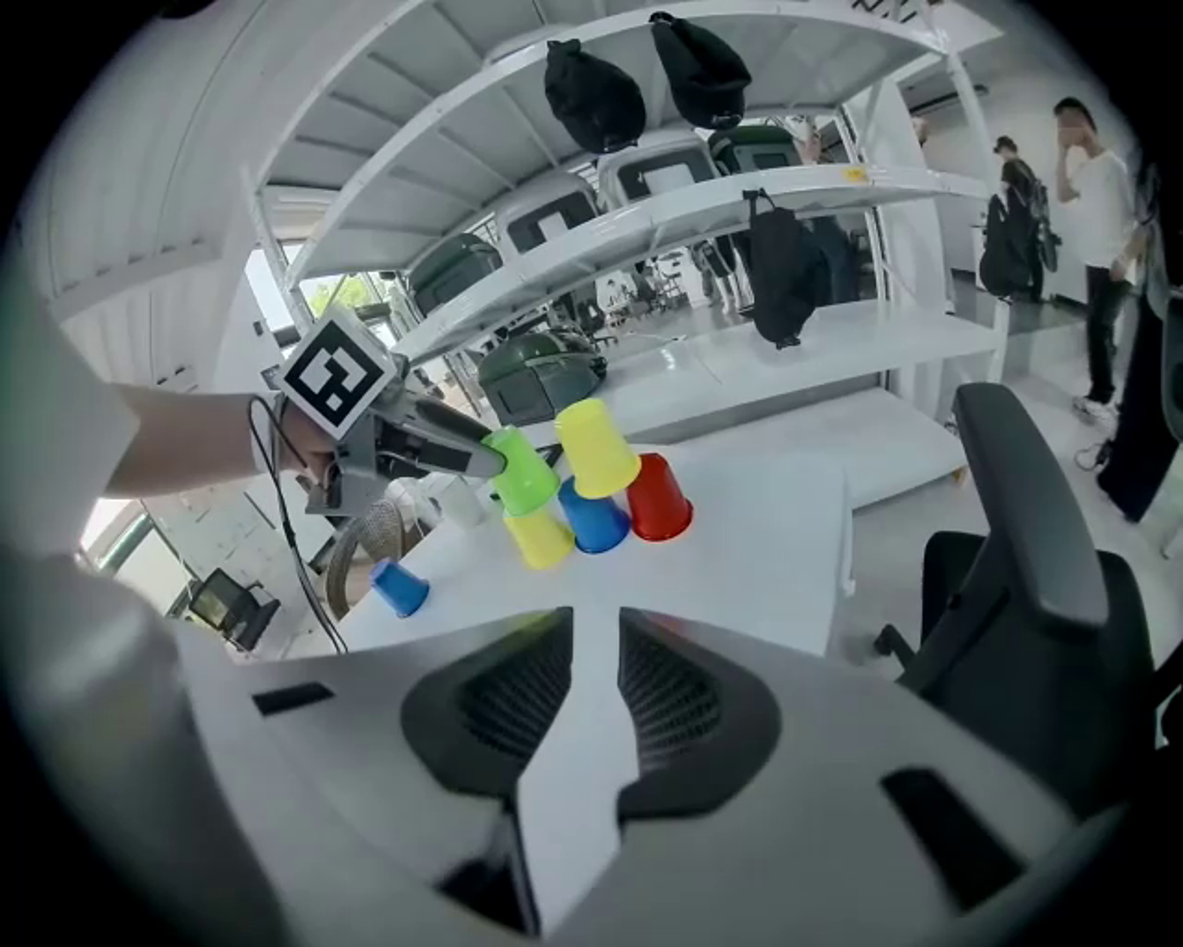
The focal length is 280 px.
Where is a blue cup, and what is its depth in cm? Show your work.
Pixel: (594, 518)
Opposite edges: (567, 522), (615, 504)
Apparent size = √((615 - 567)² + (522 - 504)²) = 51 px
Actual size ≈ 5.8 cm
Distance = focal length × actual size / apparent size = 280 × 5.8 / 51 = 31.8 cm
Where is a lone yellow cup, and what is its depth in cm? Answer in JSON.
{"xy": [536, 541], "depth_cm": 31.8}
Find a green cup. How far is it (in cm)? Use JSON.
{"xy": [522, 472], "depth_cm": 26.3}
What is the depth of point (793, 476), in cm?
27.4
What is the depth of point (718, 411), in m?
0.604
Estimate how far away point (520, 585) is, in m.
0.322
